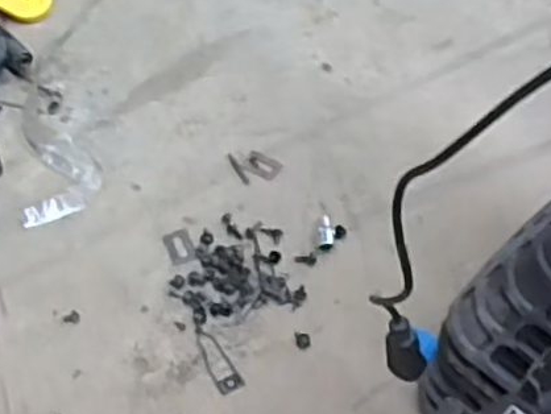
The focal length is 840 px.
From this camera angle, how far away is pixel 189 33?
1121 millimetres

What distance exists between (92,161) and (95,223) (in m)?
0.089

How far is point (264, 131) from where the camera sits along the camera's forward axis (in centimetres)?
101.8

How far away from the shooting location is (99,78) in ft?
3.491

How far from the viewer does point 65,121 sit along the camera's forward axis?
40.06 inches

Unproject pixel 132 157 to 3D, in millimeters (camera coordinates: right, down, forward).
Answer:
(-169, -58, 988)

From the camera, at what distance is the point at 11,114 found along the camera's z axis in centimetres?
101.7

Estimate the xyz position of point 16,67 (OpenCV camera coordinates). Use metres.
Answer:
(-0.321, -0.172, 1.038)

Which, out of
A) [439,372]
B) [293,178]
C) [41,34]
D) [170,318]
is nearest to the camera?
[439,372]

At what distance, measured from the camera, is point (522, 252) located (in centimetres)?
66.0

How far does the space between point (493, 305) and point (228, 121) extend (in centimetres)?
46.1

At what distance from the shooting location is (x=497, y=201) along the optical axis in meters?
0.966

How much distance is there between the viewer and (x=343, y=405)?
80.9 cm

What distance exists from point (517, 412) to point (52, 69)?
76.5 centimetres

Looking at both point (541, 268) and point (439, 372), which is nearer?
point (541, 268)

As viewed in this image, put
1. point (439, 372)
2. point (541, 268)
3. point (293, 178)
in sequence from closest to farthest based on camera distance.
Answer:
1. point (541, 268)
2. point (439, 372)
3. point (293, 178)

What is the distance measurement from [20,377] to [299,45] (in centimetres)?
56.9

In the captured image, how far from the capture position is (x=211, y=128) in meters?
1.019

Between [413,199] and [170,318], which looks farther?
[413,199]

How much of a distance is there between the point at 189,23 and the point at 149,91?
0.437ft

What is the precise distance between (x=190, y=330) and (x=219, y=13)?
49.0cm

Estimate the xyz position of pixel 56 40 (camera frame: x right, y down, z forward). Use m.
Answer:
(-0.286, -0.216, 1.092)
